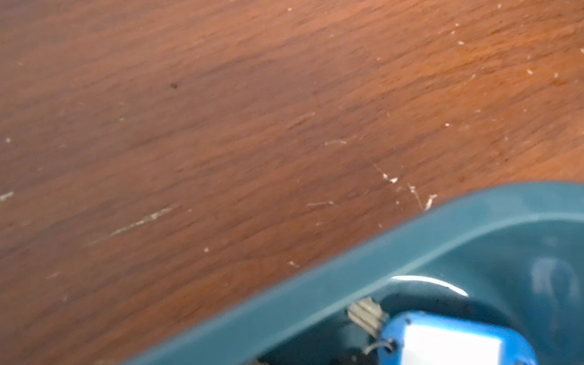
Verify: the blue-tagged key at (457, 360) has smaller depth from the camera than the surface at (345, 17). yep
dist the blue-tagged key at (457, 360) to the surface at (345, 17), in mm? 107 mm
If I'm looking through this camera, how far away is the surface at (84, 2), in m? 0.112 m
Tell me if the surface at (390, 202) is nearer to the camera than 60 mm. nope
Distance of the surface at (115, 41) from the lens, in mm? 111 mm
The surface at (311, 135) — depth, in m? 0.112 m
